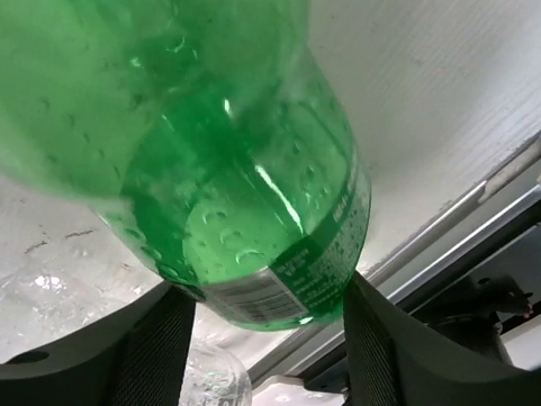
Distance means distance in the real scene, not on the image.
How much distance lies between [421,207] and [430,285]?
70mm

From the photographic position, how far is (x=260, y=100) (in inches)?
3.72

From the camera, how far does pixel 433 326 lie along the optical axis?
0.751 ft

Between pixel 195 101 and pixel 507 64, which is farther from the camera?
pixel 507 64

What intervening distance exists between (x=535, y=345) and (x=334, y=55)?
292 millimetres

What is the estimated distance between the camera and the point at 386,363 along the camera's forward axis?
70mm

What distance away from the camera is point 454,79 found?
0.140 metres

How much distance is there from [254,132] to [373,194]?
0.300ft

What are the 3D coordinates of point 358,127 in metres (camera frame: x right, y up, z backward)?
(0.030, 0.025, -0.149)

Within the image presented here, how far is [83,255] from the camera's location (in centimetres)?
18.2

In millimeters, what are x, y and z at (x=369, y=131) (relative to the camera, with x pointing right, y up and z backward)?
(34, 25, -151)

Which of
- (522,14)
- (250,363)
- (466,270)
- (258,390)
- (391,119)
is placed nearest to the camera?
(522,14)

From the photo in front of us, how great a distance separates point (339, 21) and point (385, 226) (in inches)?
3.72

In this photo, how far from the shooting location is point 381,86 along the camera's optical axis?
139mm

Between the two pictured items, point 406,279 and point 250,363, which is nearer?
point 406,279

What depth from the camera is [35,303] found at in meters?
0.201

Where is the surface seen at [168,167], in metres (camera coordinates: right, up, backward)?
(-0.021, 0.007, -0.093)

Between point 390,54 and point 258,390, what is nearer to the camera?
point 390,54

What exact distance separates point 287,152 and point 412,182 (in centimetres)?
8.9

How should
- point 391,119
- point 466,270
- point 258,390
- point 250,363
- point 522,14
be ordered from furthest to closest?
point 258,390, point 250,363, point 466,270, point 391,119, point 522,14

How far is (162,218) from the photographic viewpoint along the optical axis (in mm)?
100

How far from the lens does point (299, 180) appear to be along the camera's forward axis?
101 millimetres

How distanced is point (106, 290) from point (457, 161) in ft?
0.525
